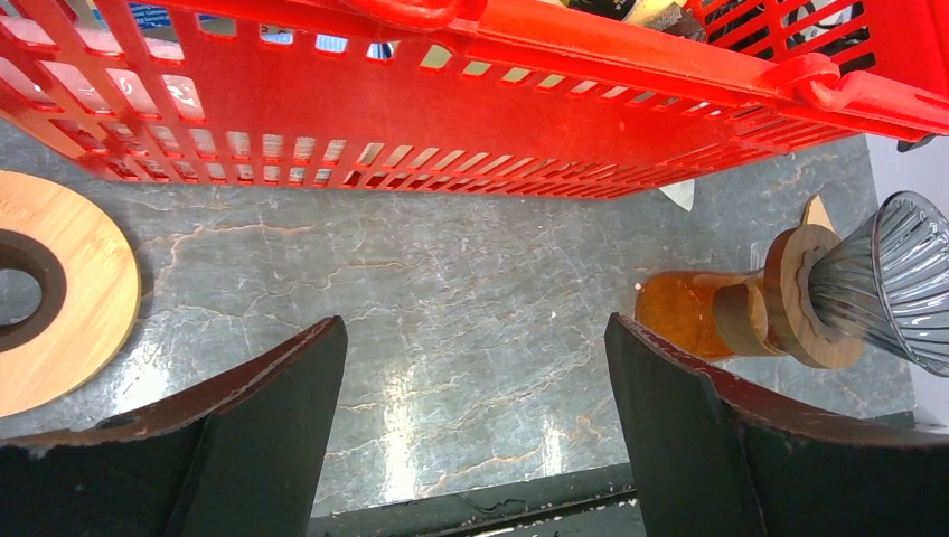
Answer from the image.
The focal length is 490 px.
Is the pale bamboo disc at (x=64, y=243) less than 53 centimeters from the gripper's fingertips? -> Yes
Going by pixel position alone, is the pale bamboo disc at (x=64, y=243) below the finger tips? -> No
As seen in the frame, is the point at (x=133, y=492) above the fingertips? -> No
